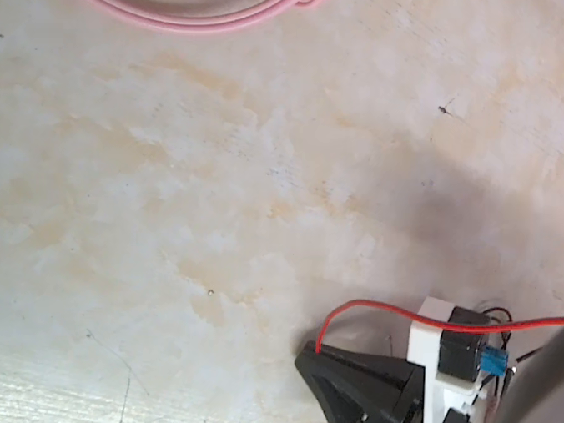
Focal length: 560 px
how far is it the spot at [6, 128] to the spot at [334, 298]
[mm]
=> 218 mm
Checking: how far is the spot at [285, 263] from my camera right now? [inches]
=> 16.8 in
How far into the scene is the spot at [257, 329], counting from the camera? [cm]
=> 43.3 cm
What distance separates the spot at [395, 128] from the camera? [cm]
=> 43.0 cm
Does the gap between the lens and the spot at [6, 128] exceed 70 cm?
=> no
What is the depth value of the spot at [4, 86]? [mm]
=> 360 mm
